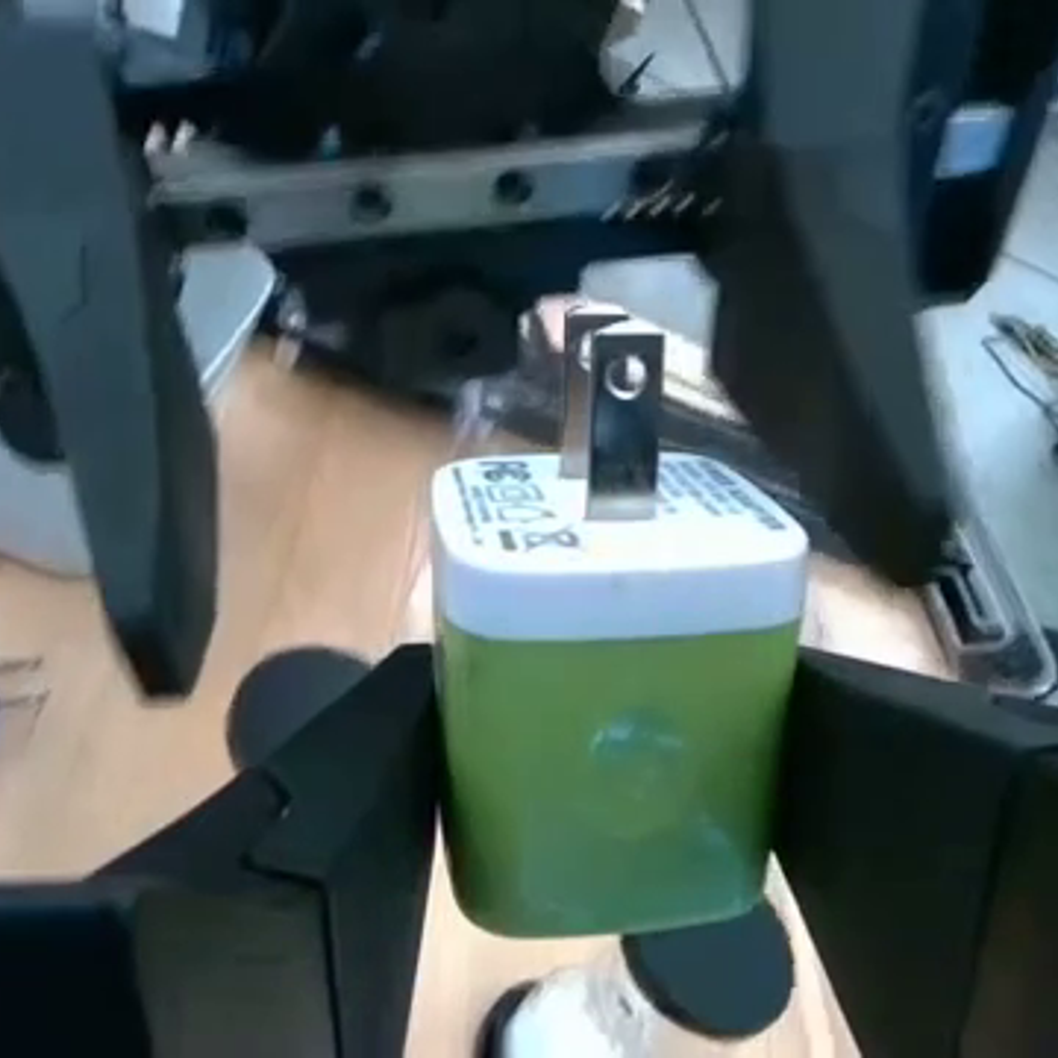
What would the charger at (x=612, y=794) measure tip to tip (mm)? Answer in JSON. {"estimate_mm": 56}
How broad is the charger at (x=612, y=794) (mm)? Answer in JSON. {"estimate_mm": 31}
Estimate the distance between the camera and the charger at (x=612, y=794). Answer in mm. Answer in JSON. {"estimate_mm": 83}
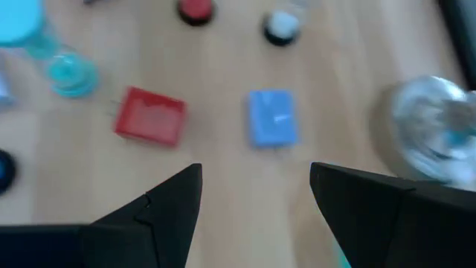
How broad is the red block at (x=151, y=115) (mm)? Answer in JSON. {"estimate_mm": 59}
Estimate the distance between the camera and the red block at (x=151, y=115). Answer in mm. Answer in JSON. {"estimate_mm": 225}
